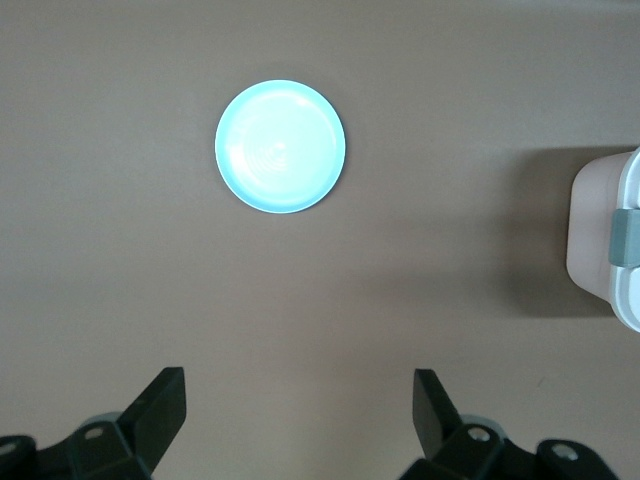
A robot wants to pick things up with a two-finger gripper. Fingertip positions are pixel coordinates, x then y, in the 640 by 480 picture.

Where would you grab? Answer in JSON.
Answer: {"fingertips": [[304, 174], [327, 209]]}

